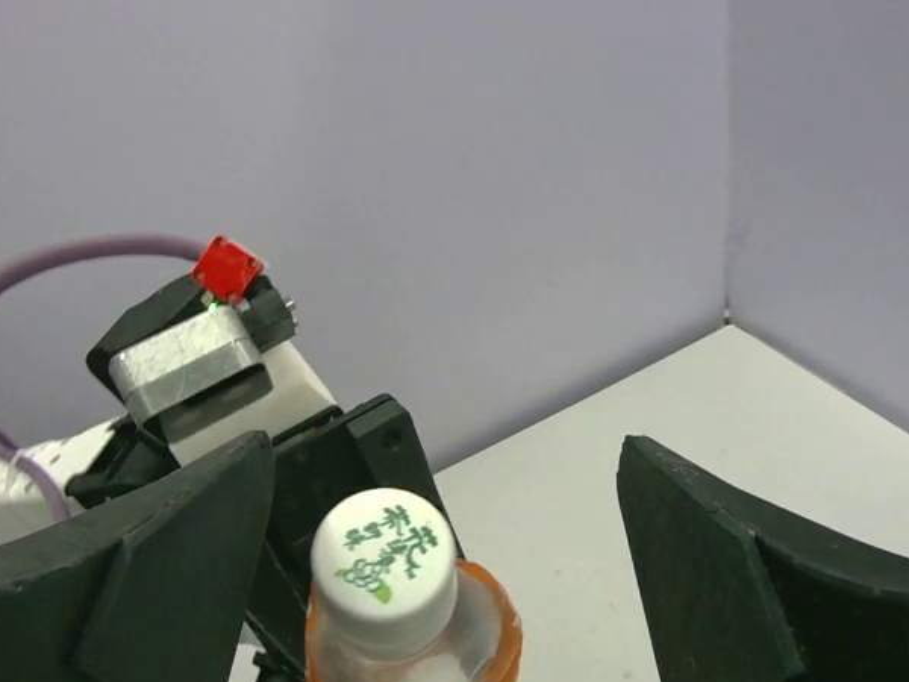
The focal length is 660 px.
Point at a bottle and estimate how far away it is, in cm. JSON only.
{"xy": [415, 635], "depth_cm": 13.2}
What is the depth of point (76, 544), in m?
0.08
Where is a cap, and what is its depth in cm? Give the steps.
Pixel: (384, 549)
Edge pixels: (379, 488), (389, 659)
Span in pixels = √((389 − 379)² + (659 − 488)²) = 171 px
Real span ≈ 3.5 cm
Distance = focal length × real span / span in pixels = 660 × 3.5 / 171 = 13.5 cm
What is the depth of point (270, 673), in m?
0.56
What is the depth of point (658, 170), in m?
0.83
